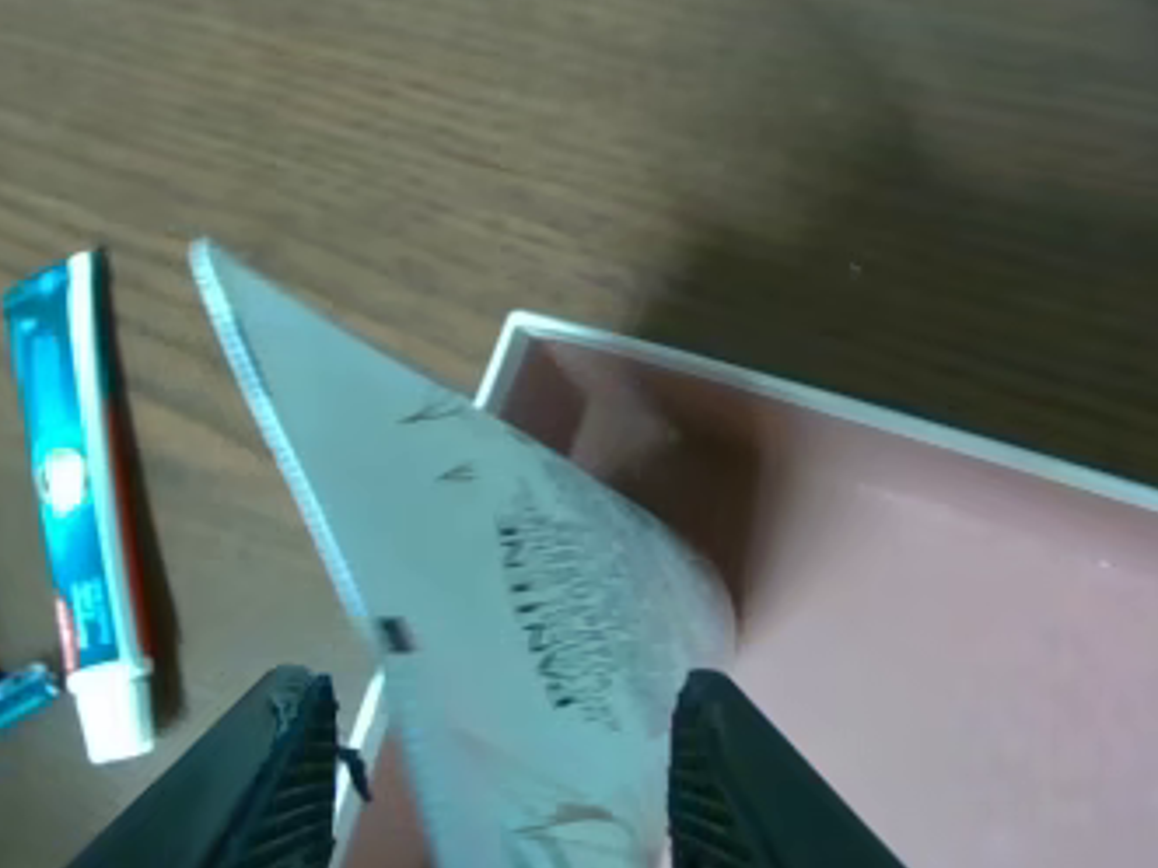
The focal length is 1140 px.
[request] If every pixel's y were replaced by height minus y, which side would the Pantene tube land on, right or left?
[reply] left
[request] In a list sorted by decreasing x-coordinate, would an object exactly at the image centre come after or before the Pantene tube?
[reply] before
